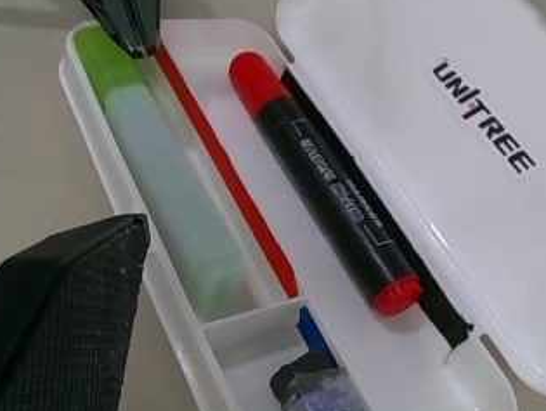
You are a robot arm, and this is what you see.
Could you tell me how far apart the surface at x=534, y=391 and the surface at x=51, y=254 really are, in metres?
About 0.189 metres, straight-line.
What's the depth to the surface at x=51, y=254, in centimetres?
8.1 centimetres from the camera.
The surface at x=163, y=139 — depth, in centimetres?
It's 23.1 centimetres away.
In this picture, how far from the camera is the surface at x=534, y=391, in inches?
Close to 8.7 inches.
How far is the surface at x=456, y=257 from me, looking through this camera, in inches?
Its depth is about 9.0 inches.
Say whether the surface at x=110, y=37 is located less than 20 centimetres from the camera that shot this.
No.
